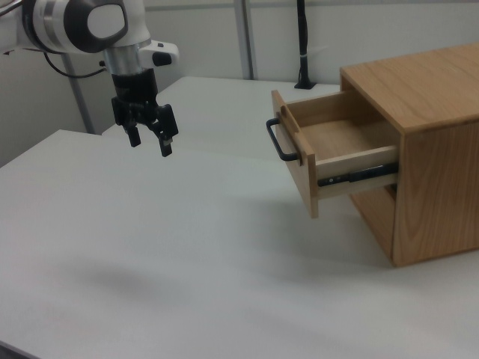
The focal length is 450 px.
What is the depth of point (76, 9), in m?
0.659
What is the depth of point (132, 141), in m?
0.925
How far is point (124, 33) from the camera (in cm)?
73.6
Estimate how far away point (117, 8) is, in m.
0.704
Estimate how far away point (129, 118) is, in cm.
87.5
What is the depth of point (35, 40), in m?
0.718
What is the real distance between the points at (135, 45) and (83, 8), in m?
0.120
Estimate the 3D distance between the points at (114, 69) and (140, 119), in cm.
10.6
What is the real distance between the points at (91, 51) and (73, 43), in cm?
3.1
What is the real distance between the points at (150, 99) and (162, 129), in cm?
5.8
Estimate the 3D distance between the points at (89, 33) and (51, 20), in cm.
5.9
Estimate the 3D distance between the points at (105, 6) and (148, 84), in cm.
16.6
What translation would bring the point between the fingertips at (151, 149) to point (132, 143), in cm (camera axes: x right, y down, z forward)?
-4.2, -1.5, 1.3
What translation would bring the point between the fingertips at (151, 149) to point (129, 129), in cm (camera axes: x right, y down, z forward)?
-4.6, -4.1, 0.2
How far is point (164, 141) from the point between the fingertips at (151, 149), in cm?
6.3
